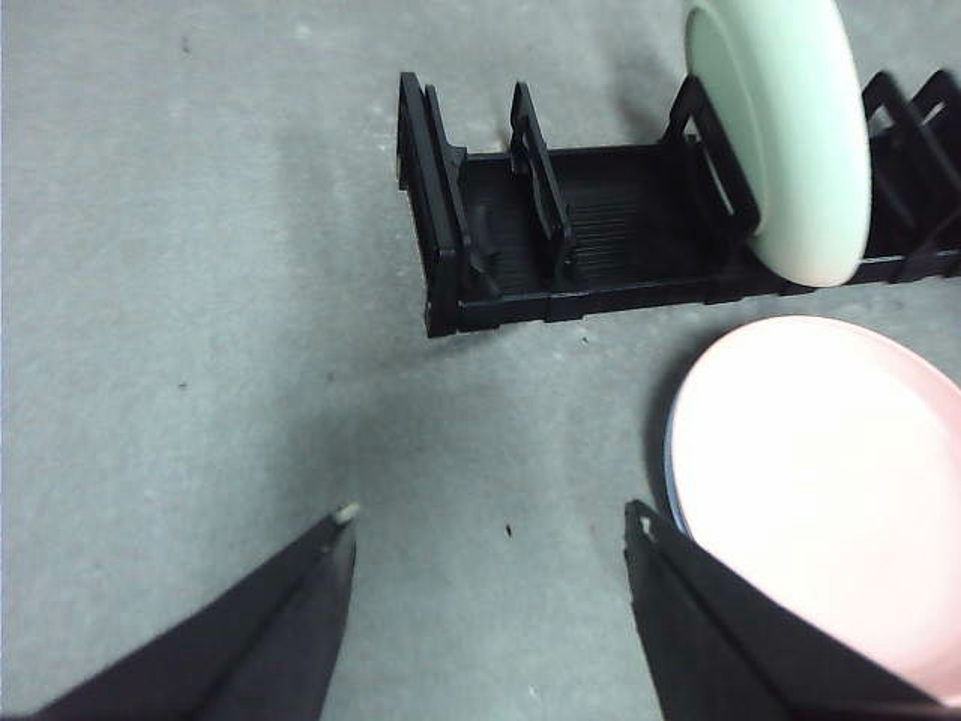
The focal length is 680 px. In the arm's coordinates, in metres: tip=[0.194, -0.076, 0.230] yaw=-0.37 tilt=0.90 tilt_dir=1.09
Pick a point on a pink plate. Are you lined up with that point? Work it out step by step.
Pink plate: pixel (825, 479)
Where the gripper would land if it went straight down: (431, 672)
Error right in the image ≈ 0.210 m
Error up in the image ≈ 0.098 m
Image right, in the arm's axes = (cos(yaw), sin(yaw)) = (cos(-0.37), sin(-0.37)) = (0.932, -0.362)
Image up, in the arm's axes = (-sin(yaw), cos(yaw)) = (0.362, 0.932)
Move = error right × image right + error up × image up = 0.210 × (0.932, -0.362) + 0.098 × (0.362, 0.932) = (0.231, 0.015) m
Goal = tip + move = (0.194, -0.076) + (0.231, 0.015) = (0.425, -0.061) m
Length of the move = √(0.231² + 0.015²) = 0.231 m
Lined up (within 0.02 m)? 0.231 ≥ 0.02, so no
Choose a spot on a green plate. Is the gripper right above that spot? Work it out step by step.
Green plate: pixel (783, 126)
Where the gripper would land if it went straight down: (431, 672)
Error right in the image ≈ 0.128 m
Error up in the image ≈ 0.189 m
Image right, in the arm's axes = (cos(yaw), sin(yaw)) = (cos(-0.37), sin(-0.37)) = (0.932, -0.362)
Image up, in the arm's axes = (-sin(yaw), cos(yaw)) = (0.362, 0.932)
Move = error right × image right + error up × image up = 0.128 × (0.932, -0.362) + 0.189 × (0.362, 0.932) = (0.188, 0.130) m
Goal = tip + move = (0.194, -0.076) + (0.188, 0.130) = (0.382, 0.054) m
Length of the move = √(0.188² + 0.130²) = 0.229 m
Lined up (within 0.02 m)? 0.229 ≥ 0.02, so no
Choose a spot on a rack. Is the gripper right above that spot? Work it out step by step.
Rack: pixel (601, 226)
Where the gripper would land if it went straight down: (431, 672)
Error right in the image ≈ 0.096 m
Error up in the image ≈ 0.254 m
Image right, in the arm's axes = (cos(yaw), sin(yaw)) = (cos(-0.37), sin(-0.37)) = (0.932, -0.362)
Image up, in the arm's axes = (-sin(yaw), cos(yaw)) = (0.362, 0.932)
Move = error right × image right + error up × image up = 0.096 × (0.932, -0.362) + 0.254 × (0.362, 0.932) = (0.181, 0.202) m
Goal = tip + move = (0.194, -0.076) + (0.181, 0.202) = (0.375, 0.126) m
Length of the move = √(0.181² + 0.202²) = 0.271 m
Lined up (within 0.02 m)? 0.271 ≥ 0.02, so no
